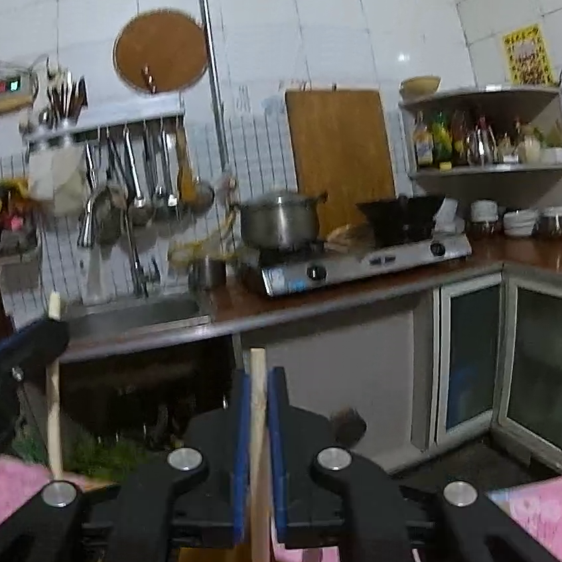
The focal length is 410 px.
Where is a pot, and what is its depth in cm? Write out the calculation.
Pixel: (279, 219)
Endpoints: (240, 220), (318, 220)
Apparent size = 318 - 240 = 78 px
Physical size: about 23.5 cm
Depth = focal length * physical size / apparent size = 410 * 23.5 / 78 = 123.5 cm
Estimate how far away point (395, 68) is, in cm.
160.4
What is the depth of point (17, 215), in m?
1.32
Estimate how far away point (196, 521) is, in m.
0.06
